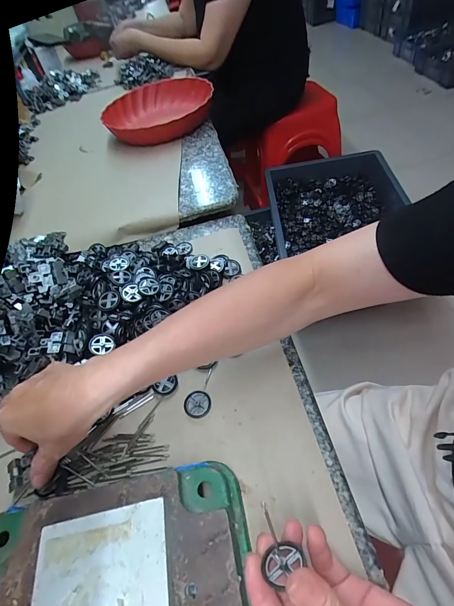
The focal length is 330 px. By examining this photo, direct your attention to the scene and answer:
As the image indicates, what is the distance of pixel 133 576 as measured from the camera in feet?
0.72

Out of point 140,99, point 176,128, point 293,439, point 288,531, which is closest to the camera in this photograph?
point 288,531

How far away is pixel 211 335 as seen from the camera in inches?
10.90

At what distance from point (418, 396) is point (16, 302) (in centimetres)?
52.1

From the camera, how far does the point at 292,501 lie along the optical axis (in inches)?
10.82

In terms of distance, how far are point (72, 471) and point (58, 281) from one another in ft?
0.72

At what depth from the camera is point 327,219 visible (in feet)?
3.73

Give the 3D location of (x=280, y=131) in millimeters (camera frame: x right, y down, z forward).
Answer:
(198, -637, 1221)

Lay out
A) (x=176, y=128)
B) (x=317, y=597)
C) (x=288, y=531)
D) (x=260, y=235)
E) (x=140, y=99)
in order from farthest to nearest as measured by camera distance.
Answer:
(x=260, y=235) > (x=140, y=99) > (x=176, y=128) > (x=288, y=531) > (x=317, y=597)

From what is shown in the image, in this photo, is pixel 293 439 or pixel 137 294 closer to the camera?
pixel 293 439

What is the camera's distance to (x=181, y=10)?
3.656 feet

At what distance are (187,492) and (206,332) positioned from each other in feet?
0.42

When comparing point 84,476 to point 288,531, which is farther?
point 84,476

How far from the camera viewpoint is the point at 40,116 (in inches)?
36.42

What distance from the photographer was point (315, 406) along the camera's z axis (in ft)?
1.05

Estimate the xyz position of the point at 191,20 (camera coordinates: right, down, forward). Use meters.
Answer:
(-0.121, -0.965, 1.124)

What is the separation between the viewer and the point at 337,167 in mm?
1179

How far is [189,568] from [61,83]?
3.862 feet

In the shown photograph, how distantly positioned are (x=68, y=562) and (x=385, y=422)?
36.9 cm

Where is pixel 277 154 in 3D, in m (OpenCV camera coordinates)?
(0.200, -0.588, 1.305)

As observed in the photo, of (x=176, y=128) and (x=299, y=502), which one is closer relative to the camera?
(x=299, y=502)

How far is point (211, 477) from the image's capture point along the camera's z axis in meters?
0.27

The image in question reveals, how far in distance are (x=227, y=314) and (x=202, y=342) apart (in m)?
0.03
